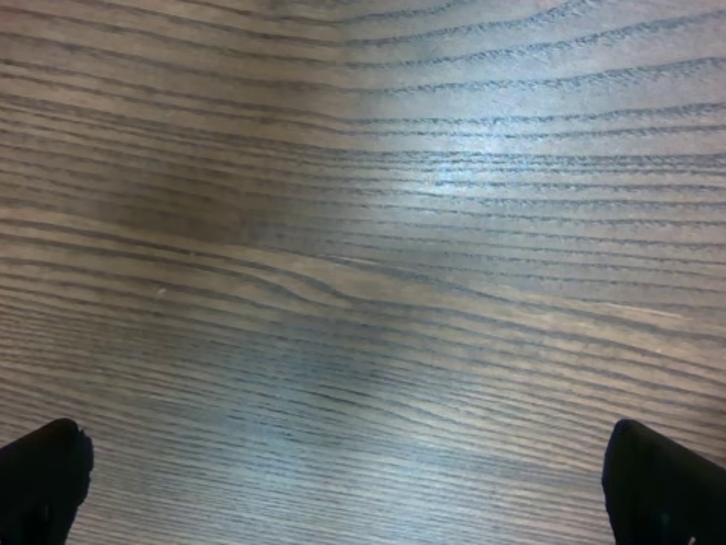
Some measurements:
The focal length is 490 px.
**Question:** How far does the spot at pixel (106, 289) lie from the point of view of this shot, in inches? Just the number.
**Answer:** 7.4

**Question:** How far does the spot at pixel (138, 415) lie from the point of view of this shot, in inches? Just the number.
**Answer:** 8.0

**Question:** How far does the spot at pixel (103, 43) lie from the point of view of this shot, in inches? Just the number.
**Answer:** 6.6

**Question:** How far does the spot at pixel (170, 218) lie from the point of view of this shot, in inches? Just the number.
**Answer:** 7.2

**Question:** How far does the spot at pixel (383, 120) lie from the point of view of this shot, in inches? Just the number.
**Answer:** 6.8

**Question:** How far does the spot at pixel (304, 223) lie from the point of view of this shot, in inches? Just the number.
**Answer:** 7.2

